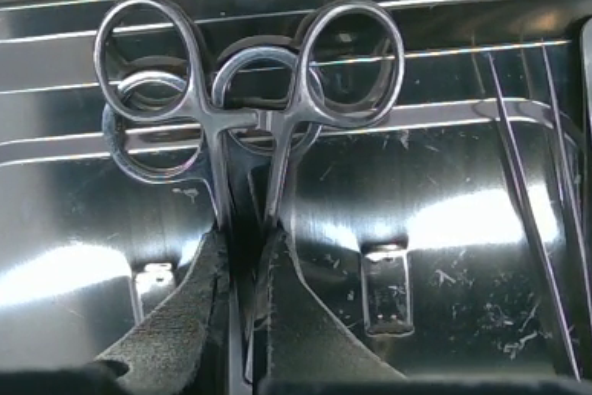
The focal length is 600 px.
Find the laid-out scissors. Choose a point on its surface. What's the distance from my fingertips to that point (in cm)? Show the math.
Where the fingertips would meet: pixel (255, 238), depth ≈ 14.8 cm
Laid-out scissors: pixel (306, 107), depth ≈ 13.6 cm
Ahead = object depth - fingertip depth = 13.6 - 14.8 = -1.2 cm
Right of the fingertips ≈ 1.2 cm
Down from the fingertips ≈ -3.2 cm
Distance = √(ahead² + right² + down²) = √((-1.2)² + 1.2² + (-3.2)²) = 3.6 cm
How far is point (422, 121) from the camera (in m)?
0.14
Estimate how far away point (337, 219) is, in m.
0.15
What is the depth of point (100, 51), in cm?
13.6
